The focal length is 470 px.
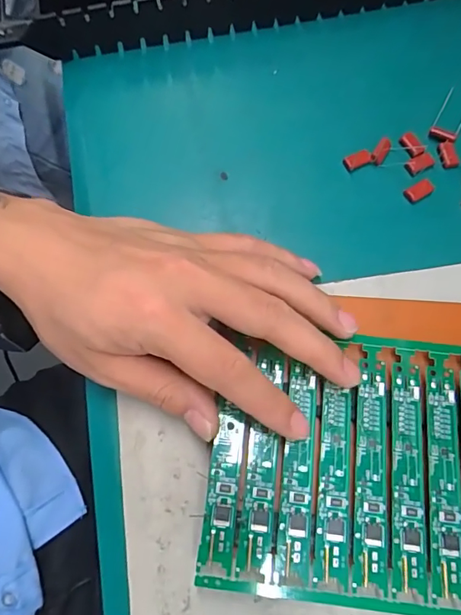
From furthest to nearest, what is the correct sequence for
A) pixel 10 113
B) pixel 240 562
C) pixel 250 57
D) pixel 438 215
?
pixel 10 113 → pixel 250 57 → pixel 438 215 → pixel 240 562

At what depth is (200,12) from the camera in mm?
308

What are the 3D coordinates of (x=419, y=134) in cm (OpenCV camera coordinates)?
(11.8, -10.8, 29.2)

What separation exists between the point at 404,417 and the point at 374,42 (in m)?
0.251

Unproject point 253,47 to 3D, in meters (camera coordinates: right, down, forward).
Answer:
(0.016, -0.180, 0.323)

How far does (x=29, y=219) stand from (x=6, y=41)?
149 mm

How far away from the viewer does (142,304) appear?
0.201 m

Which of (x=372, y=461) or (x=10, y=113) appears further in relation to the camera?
(x=10, y=113)

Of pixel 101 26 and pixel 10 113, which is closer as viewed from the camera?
pixel 101 26

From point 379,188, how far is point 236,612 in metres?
0.239

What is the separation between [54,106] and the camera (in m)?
0.547

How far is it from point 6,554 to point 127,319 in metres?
0.259

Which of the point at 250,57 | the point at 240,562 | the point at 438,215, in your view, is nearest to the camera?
the point at 240,562

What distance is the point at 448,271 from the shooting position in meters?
0.264

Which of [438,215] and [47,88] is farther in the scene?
[47,88]

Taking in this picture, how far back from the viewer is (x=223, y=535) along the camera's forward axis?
0.684ft

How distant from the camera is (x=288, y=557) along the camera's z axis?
0.671 feet

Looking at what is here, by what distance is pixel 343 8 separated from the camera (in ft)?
1.068

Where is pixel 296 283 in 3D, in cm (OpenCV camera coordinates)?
(3.1, -1.1, 22.3)

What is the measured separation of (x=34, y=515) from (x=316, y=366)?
0.286 metres

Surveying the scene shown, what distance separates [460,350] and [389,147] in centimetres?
13.2

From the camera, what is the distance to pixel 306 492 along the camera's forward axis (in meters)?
0.214

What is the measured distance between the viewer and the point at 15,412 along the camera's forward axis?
427 mm
